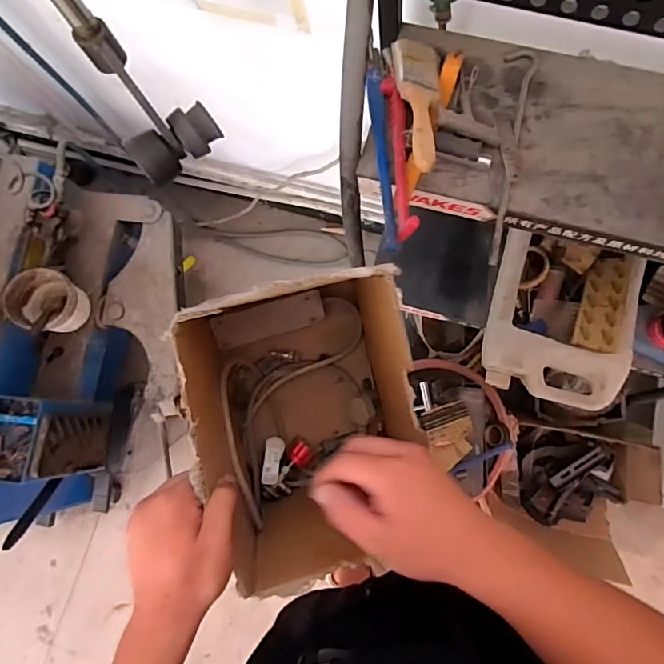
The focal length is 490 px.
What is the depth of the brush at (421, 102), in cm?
53.9
